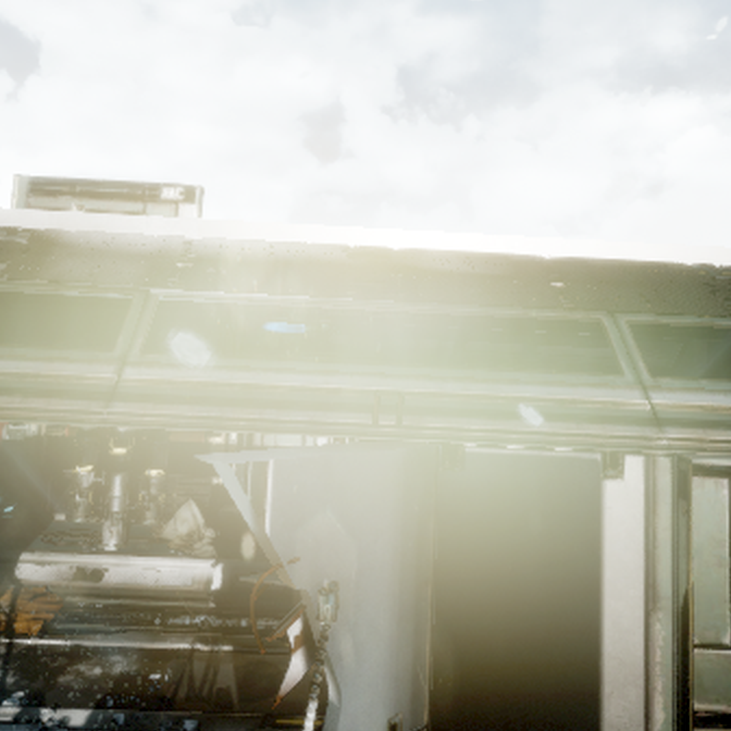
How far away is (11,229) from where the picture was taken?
679 cm

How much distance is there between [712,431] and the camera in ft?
15.7

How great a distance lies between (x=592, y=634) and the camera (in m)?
4.54

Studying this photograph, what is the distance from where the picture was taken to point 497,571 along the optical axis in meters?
4.48

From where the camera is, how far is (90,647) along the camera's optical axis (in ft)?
28.6

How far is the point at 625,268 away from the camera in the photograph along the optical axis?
726cm

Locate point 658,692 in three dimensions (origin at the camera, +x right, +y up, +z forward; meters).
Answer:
(1.74, -1.92, 4.58)

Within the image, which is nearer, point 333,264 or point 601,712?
point 601,712

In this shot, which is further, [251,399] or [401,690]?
[251,399]

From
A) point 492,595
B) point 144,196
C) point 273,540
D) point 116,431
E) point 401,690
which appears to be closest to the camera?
point 273,540

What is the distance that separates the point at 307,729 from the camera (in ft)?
12.1

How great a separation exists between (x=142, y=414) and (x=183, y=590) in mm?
6724

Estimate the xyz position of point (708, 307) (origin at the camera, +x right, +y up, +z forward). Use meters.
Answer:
(3.21, 0.59, 6.68)

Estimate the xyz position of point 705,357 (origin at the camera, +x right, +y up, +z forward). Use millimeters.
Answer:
(5246, 198, 11094)

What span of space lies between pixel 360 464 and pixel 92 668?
19.5 ft

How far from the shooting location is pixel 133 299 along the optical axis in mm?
5179

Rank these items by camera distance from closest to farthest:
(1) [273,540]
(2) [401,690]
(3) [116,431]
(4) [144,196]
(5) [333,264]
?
(1) [273,540] → (2) [401,690] → (5) [333,264] → (4) [144,196] → (3) [116,431]

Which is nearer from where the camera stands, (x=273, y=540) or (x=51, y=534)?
(x=273, y=540)

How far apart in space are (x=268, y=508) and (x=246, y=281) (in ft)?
10.9

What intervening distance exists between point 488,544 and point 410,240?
12.4 feet

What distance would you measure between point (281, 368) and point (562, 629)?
7.78 ft

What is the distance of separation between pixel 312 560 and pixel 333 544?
15 centimetres

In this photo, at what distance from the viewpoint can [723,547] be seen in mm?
4425
